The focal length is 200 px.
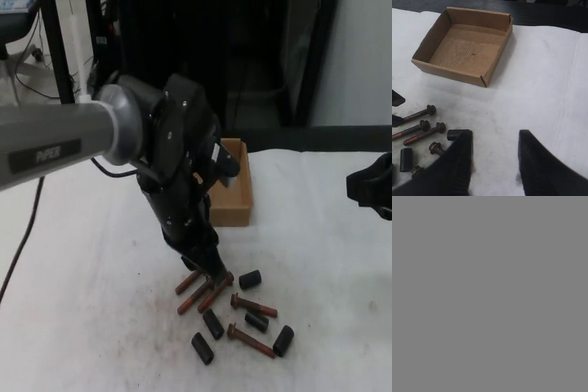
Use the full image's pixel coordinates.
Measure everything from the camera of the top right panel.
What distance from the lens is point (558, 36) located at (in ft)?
1.267

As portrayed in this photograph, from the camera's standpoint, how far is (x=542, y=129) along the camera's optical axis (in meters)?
0.314

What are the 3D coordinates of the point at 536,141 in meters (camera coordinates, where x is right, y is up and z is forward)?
(0.023, -0.022, 0.102)

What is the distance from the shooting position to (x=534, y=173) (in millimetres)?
86

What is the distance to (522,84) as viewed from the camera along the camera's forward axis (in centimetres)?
35.8

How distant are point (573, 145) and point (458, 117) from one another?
0.622ft

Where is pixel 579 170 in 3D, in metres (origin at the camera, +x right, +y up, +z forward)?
(0.123, -0.099, 0.278)

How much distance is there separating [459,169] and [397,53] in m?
0.445

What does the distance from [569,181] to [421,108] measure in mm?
348

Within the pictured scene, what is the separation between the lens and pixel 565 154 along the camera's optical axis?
29.1 centimetres

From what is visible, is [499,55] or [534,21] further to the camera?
[534,21]

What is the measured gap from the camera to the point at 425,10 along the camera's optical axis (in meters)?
0.514

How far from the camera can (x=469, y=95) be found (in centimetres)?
37.0

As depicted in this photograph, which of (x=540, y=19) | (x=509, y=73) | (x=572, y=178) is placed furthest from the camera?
(x=540, y=19)

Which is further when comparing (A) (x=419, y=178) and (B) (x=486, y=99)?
(B) (x=486, y=99)

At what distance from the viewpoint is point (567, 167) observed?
0.078m
